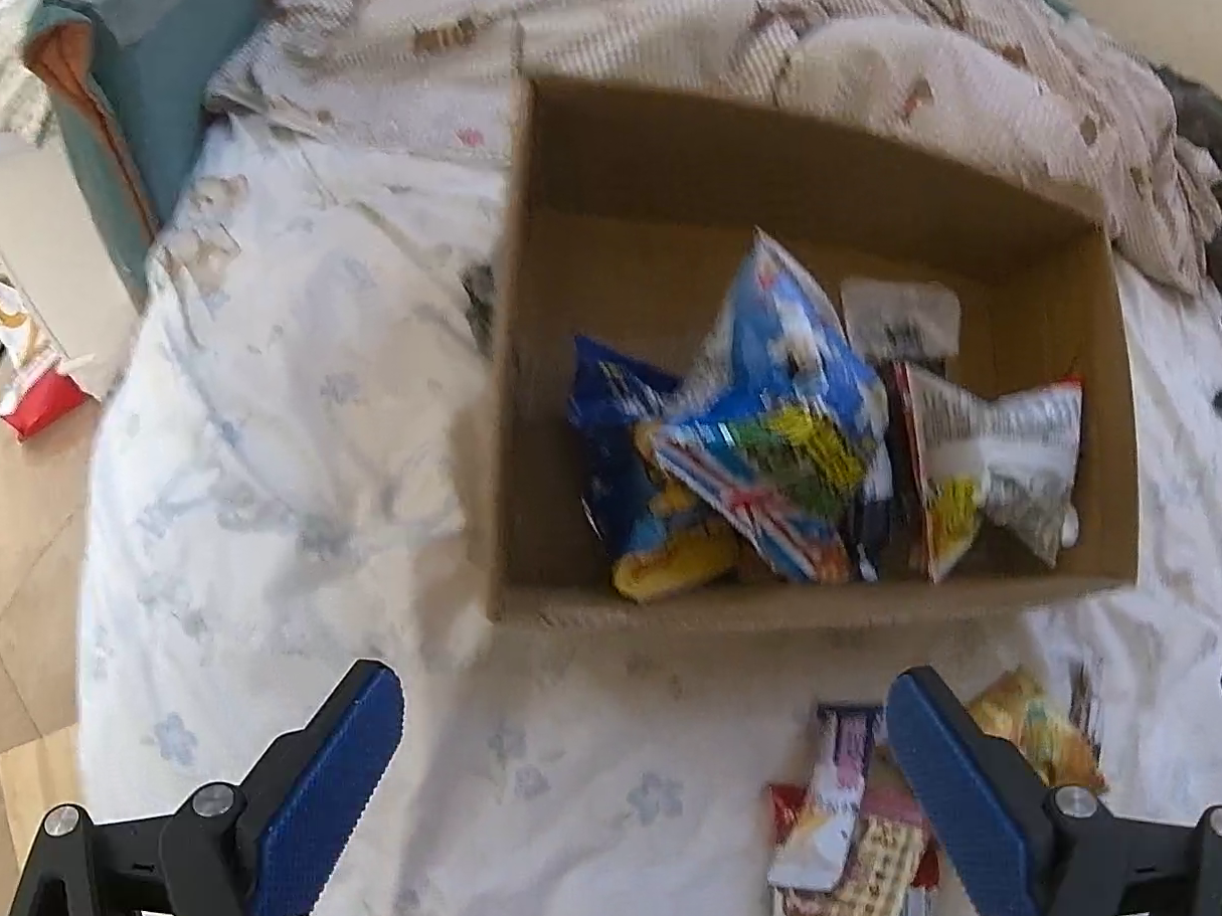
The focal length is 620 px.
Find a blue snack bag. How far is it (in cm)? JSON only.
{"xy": [775, 422], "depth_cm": 19.6}
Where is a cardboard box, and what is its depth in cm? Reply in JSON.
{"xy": [641, 195], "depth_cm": 25.6}
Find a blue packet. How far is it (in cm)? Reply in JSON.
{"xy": [664, 540], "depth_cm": 21.8}
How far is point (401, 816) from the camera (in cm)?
19.6
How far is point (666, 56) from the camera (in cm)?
40.9
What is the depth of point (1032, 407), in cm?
24.0
